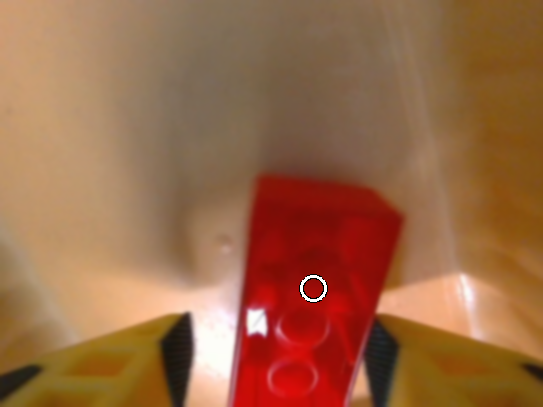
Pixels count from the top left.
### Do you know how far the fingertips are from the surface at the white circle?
27 millimeters, roughly.

